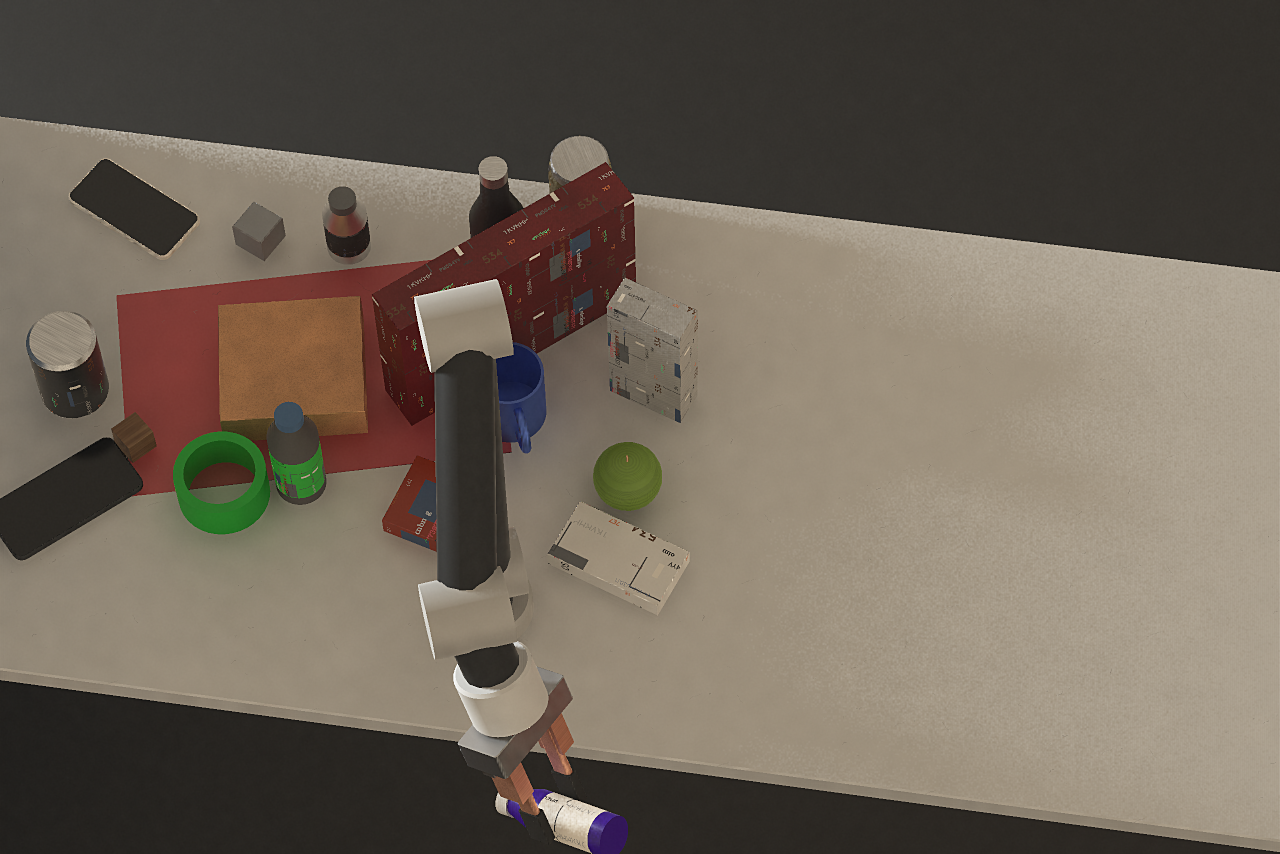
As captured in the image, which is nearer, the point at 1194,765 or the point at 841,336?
the point at 1194,765

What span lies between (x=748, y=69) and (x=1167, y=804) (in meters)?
1.786

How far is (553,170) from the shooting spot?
404.8cm

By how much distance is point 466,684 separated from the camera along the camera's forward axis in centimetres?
341.9

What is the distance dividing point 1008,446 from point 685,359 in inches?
14.44

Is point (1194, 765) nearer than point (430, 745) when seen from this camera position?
Yes

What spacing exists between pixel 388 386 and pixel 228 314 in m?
0.191

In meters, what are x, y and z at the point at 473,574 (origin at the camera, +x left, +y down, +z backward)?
(0.149, 0.132, -3.356)

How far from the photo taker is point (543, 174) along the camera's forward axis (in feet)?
17.170

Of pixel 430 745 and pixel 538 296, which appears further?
pixel 430 745

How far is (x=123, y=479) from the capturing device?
4.001 metres

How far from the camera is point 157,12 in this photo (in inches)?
211.67

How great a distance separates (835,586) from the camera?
12.924ft

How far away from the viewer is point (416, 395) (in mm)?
3991

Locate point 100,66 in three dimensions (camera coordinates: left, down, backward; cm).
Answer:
(76.5, -51.1, -533.2)

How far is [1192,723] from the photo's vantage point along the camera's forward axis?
3858mm

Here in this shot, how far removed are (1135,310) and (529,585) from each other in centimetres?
74.2
